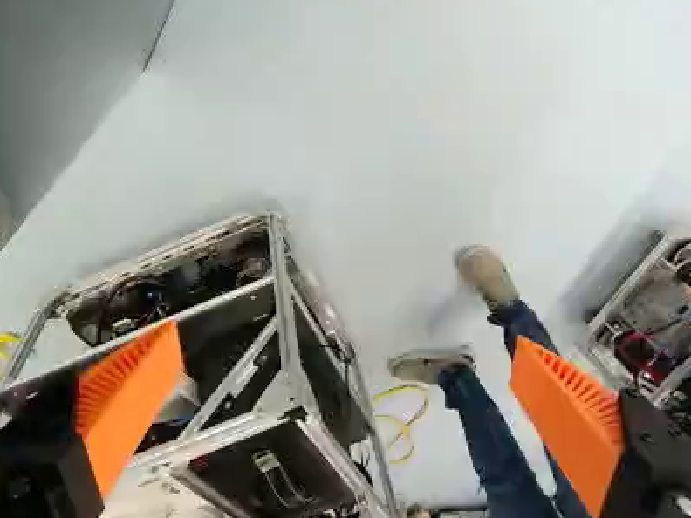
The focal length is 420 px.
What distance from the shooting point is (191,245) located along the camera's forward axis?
3.005 ft

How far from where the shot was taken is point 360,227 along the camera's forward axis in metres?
1.058

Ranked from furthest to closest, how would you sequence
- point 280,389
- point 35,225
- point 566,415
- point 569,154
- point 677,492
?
point 569,154 > point 35,225 > point 280,389 > point 566,415 > point 677,492

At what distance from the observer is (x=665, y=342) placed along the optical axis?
124.8 centimetres

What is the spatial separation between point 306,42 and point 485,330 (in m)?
1.061

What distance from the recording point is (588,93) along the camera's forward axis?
964 mm

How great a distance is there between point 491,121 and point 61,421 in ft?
3.296

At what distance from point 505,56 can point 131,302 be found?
96.6cm

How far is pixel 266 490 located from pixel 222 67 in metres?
0.730

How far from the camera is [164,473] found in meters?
0.530

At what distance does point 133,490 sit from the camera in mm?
533

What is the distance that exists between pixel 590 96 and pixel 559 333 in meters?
0.876

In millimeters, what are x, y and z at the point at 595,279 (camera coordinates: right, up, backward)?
(834, -72, -1378)

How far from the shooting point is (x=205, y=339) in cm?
71.9

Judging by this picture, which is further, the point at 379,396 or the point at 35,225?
the point at 379,396

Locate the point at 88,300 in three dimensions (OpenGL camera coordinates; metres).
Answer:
(-0.578, -0.095, -0.942)

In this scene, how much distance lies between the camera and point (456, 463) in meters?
1.980

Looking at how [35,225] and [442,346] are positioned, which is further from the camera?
[442,346]

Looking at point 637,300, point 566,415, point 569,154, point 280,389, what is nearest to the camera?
point 566,415

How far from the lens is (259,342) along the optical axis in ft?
1.951

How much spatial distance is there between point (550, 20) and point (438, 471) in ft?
6.245

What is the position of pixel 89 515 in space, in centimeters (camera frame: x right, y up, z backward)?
(-7.2, -7.3, -11.9)
